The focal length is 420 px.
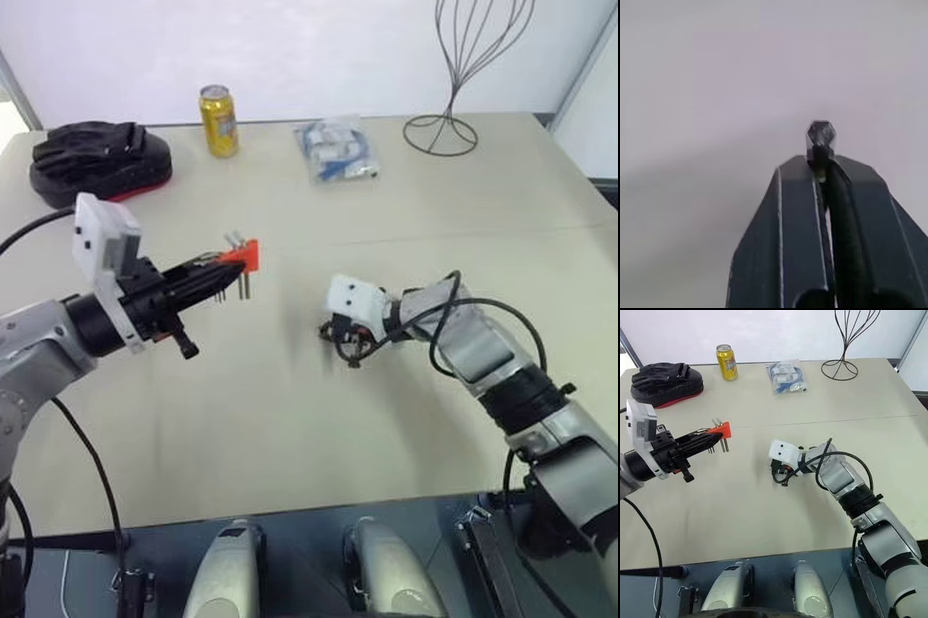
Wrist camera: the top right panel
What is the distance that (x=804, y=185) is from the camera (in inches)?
3.18

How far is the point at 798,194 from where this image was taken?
7.8 cm

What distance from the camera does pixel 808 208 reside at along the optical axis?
74mm

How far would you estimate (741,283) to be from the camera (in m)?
0.063

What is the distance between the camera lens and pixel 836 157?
9.0 cm
